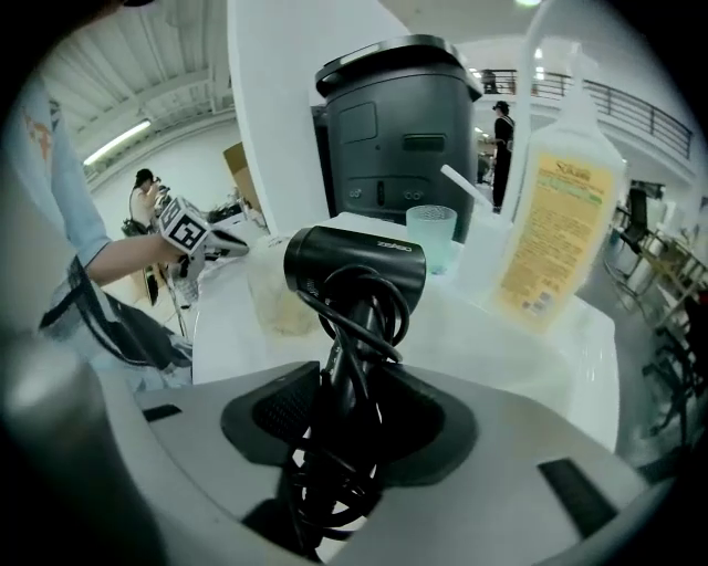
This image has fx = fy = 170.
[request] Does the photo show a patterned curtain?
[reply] No
[request] Locate the pale green cup and estimate the distance from the camera (mm).
[reply] (428, 236), 237 mm
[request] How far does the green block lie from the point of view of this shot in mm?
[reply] No green block in view
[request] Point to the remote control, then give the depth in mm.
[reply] Can't see any remote control
[request] Please tell me the depth of the spot at (214, 306) as seen from the camera. Measure in mm.
[reply] 277
